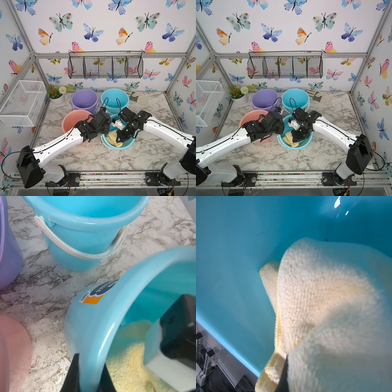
The scene depth at the thin white bail handle at (62, 245) is 155 mm.
Checking pixel (182, 257) against pixel (36, 208), the farther from the camera turns out to be pixel (36, 208).
Of pixel (96, 258) and pixel (1, 291), the one sitting further away is pixel (1, 291).
The z-distance from the camera to pixel (192, 236) is 481 mm.
Comparing pixel (63, 320) and pixel (127, 268), the more distant object is pixel (127, 268).
Measured point to point, the thin white bail handle at (62, 245) and pixel (63, 320) are 174 mm apart.
Pixel (192, 236) lies at a distance from pixel (1, 291) of about 680 mm.
Pixel (182, 257) and pixel (127, 268) are 282 mm apart.
